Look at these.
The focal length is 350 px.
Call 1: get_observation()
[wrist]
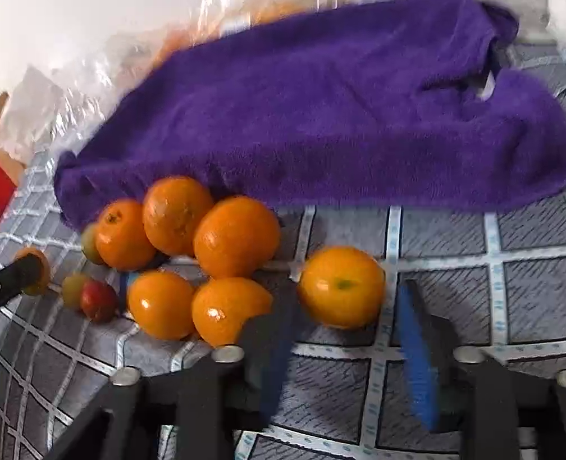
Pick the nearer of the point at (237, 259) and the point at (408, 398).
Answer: The point at (408, 398)
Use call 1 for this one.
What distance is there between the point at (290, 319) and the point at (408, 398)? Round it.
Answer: 5 cm
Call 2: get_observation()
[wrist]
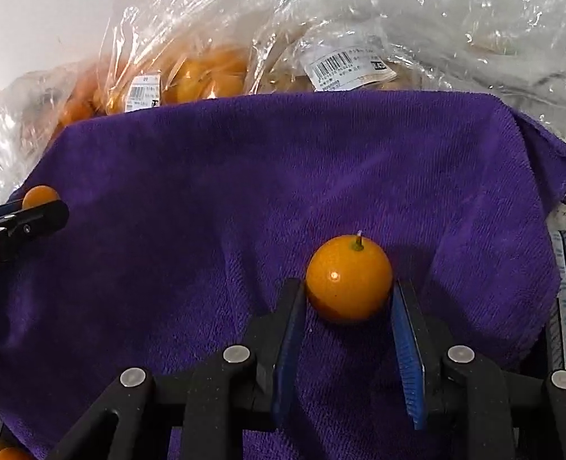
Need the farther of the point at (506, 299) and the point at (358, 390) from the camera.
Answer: The point at (358, 390)
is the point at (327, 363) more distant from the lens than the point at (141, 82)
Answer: No
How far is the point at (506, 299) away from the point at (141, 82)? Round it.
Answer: 31 cm
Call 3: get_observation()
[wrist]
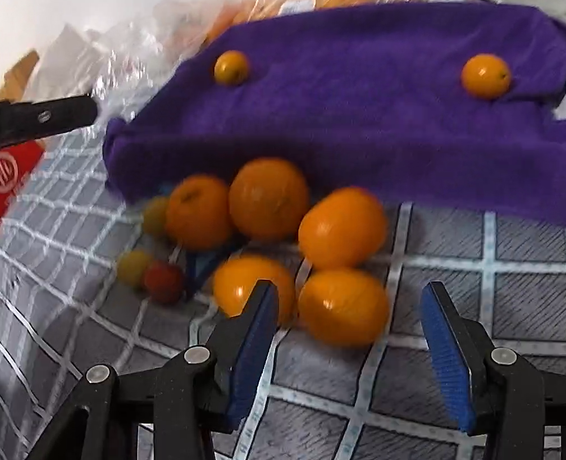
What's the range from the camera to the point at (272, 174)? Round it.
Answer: 16 cm
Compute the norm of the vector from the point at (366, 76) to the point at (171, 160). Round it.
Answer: 16 cm
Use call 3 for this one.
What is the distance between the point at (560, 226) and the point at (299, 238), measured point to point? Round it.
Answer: 13 cm
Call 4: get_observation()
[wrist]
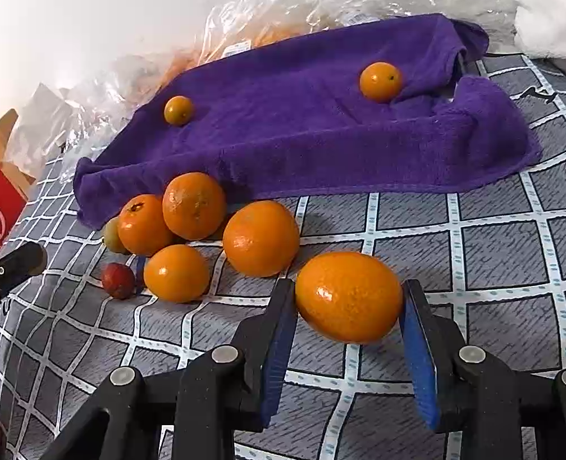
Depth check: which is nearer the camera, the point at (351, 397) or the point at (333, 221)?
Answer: The point at (351, 397)
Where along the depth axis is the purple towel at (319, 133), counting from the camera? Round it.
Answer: 18 cm
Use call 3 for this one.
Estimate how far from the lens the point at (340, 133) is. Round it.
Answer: 16 cm
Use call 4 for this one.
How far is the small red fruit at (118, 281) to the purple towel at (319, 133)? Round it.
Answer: 15 cm
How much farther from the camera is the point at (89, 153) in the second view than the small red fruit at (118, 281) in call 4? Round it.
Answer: 4 cm
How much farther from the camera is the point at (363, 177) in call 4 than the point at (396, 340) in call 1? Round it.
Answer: 7 cm
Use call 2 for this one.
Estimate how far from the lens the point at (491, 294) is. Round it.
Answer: 10 cm
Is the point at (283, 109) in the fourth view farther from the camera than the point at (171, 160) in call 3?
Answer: Yes
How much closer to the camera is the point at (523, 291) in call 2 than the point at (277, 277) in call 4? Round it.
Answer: 9 cm
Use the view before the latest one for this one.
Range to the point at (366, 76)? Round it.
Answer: 25 cm
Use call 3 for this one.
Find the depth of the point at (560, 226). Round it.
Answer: 13 cm
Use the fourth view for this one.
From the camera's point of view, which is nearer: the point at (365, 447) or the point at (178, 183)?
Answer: The point at (365, 447)
